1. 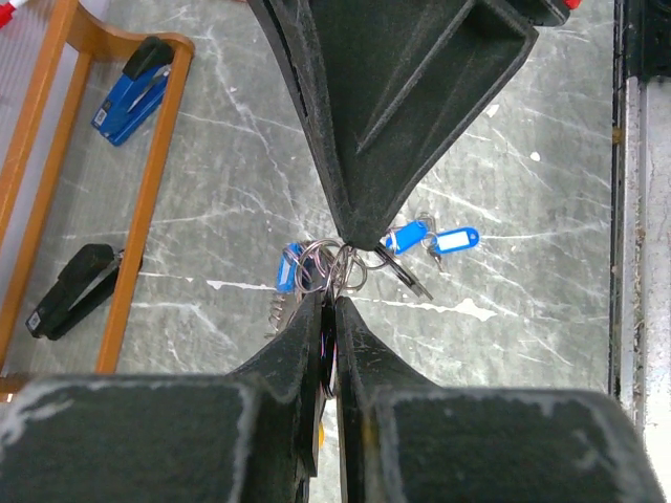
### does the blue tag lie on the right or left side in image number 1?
right

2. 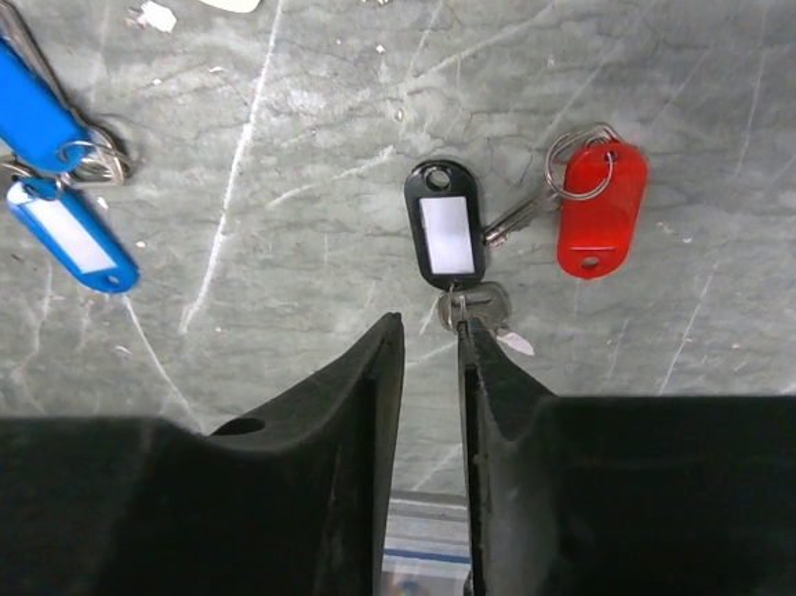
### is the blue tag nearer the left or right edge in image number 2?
left

